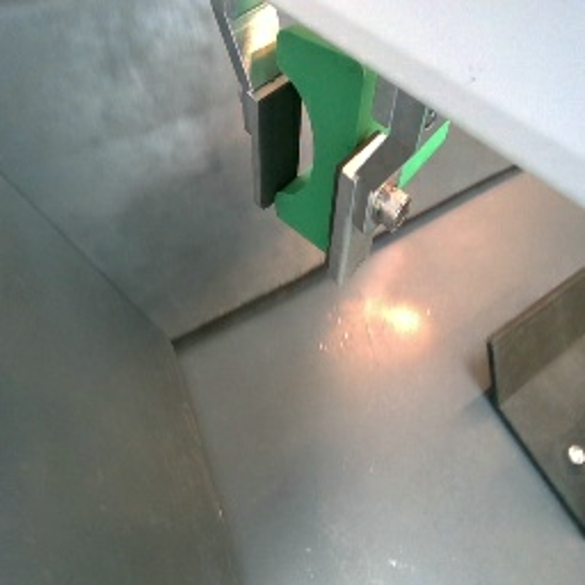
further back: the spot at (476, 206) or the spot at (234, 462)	spot at (476, 206)
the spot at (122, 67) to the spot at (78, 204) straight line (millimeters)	81
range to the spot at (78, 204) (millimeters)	251
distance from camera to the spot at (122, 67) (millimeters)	256
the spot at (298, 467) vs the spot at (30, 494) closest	spot at (30, 494)
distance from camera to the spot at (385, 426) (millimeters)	261
